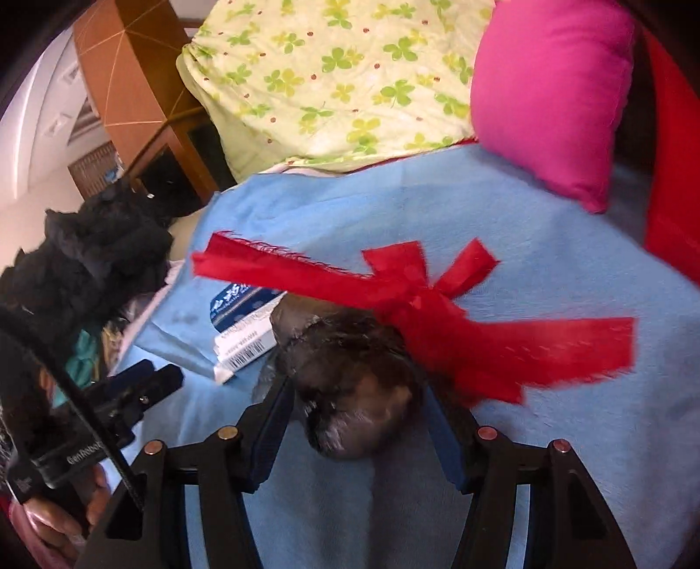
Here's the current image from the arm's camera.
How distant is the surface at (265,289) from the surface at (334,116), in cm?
64.7
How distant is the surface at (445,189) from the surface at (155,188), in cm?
112.8
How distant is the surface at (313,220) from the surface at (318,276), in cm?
29.9
